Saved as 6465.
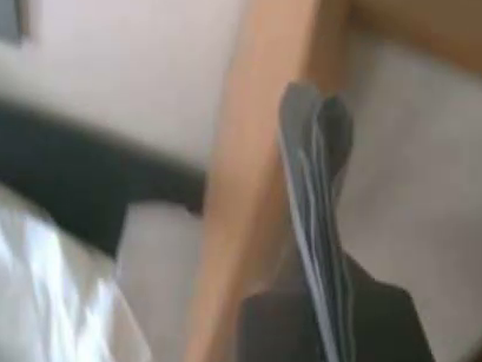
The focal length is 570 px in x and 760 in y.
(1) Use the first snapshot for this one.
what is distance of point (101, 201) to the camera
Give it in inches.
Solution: 29.8 in
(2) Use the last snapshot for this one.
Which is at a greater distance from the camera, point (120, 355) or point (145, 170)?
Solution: Point (145, 170)
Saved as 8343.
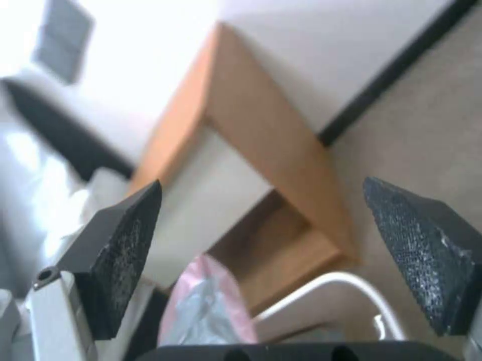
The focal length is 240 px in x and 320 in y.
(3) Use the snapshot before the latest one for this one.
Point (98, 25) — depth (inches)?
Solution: 25.9 in
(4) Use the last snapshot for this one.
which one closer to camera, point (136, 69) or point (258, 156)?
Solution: Point (258, 156)
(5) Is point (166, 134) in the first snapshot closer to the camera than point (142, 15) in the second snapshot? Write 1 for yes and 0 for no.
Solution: 0
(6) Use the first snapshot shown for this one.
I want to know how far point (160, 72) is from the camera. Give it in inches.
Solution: 27.0 in
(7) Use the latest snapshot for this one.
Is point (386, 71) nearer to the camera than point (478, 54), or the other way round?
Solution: Point (478, 54)
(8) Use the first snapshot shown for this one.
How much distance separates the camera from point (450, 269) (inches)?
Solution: 12.2 in
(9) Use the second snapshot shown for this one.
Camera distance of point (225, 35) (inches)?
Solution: 22.5 in
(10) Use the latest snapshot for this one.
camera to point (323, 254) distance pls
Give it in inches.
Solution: 22.7 in
